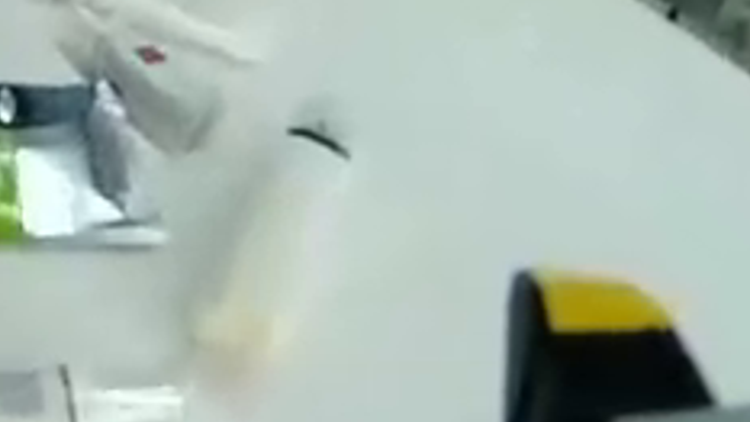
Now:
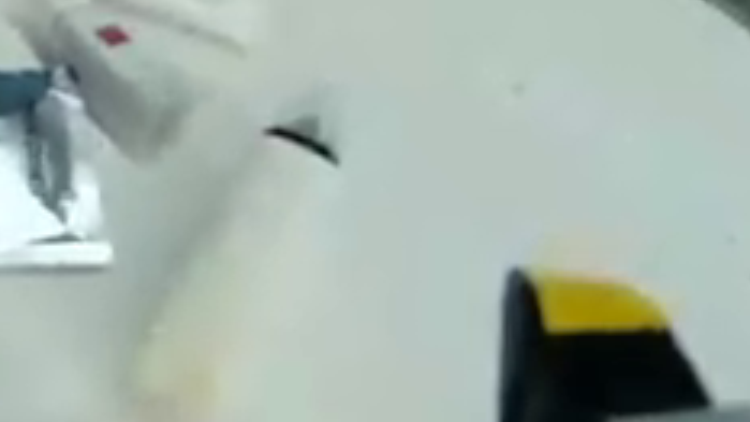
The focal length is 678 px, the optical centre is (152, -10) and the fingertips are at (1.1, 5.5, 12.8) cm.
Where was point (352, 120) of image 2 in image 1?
[359, 124]
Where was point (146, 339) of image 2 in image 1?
[206, 304]
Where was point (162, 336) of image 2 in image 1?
[217, 298]
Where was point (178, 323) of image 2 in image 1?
[231, 286]
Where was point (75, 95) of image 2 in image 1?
[118, 105]
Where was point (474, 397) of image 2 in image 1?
[483, 392]
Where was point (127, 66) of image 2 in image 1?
[165, 81]
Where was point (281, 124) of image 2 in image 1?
[299, 125]
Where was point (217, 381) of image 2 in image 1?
[264, 334]
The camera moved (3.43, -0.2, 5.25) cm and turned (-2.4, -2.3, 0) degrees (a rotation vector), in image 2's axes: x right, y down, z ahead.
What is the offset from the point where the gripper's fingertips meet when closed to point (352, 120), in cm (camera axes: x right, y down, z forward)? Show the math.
Match in image 1: (359, 124)
Lens distortion: too large to triangulate
Depth by eye ≈ 35.7 cm
Right of the camera ≈ 11.0 cm
Down from the camera ≈ 7.2 cm
From the fingertips = (right, down, depth) − fingertips = (11.0, 7.2, 35.7) − (1.1, 5.5, 12.8) = (9.9, 1.7, 22.9) cm
Would the fingertips close on that exact spot? no
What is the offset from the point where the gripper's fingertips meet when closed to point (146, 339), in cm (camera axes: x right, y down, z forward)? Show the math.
Match in image 1: (206, 304)
Lens distortion: noticeable, but triangulation still works here
Corrected for the turn = (206, 304) rotated by (2.4, 2.3, 0) degrees = (232, 271)
Shift in x = 232 − 146 = 86 px
Pixels from centre = 232 − 152 = 80 px
Depth = (focal length × move right − pixels from centre × move ahead) / shift = (678 × 3.43 − 80 × 5.25) / 86 = (2325.54 − 420) / 86 = 1905.54 / 86 = 22.2 cm
Right of the camera ≈ -0.2 cm
Down from the camera ≈ 12.6 cm
From the fingertips = (right, down, depth) − fingertips = (-0.2, 12.6, 22.2) − (1.1, 5.5, 12.8) = (-1.3, 7.1, 9.4) cm
Would the fingertips close on that exact spot? no
